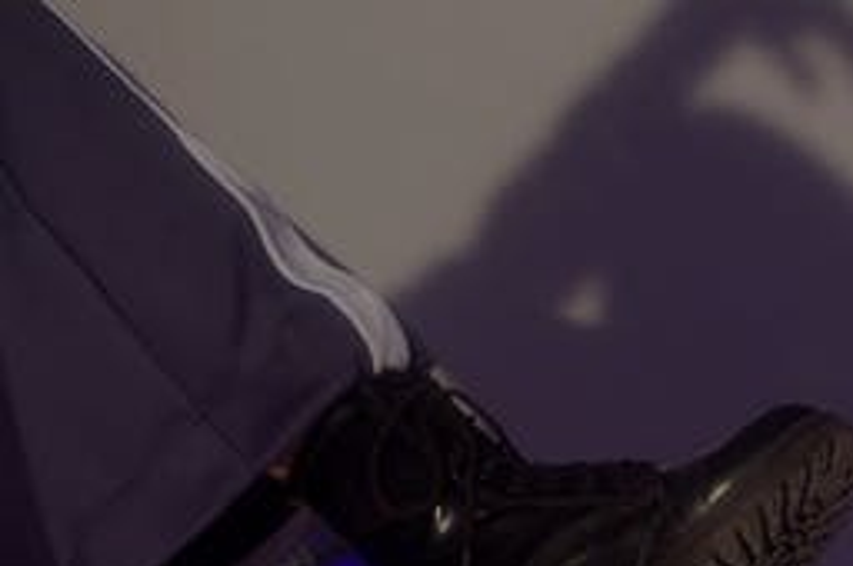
The camera depth at the black leather boot at column 558, row 541 is 2.30 m.
